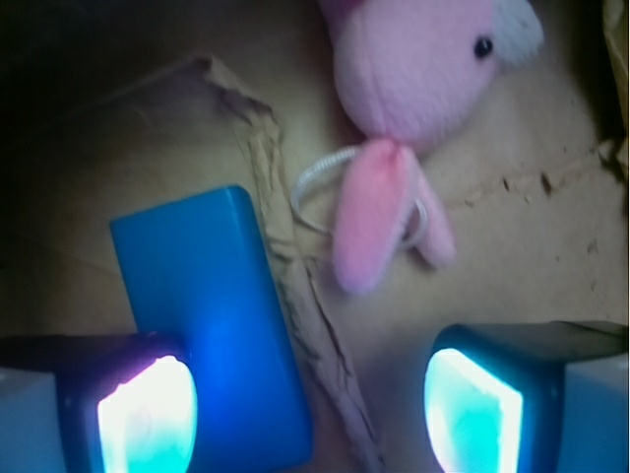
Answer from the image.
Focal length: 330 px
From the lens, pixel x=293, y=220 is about 0.101 m away.
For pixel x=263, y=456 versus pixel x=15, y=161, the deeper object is pixel x=15, y=161.
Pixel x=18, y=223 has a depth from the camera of 0.106 m.
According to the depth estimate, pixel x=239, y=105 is 0.101 m from the camera.
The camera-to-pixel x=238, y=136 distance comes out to 0.101 m.
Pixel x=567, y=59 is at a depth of 0.100 m.
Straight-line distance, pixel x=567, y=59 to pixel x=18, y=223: 0.199 m.
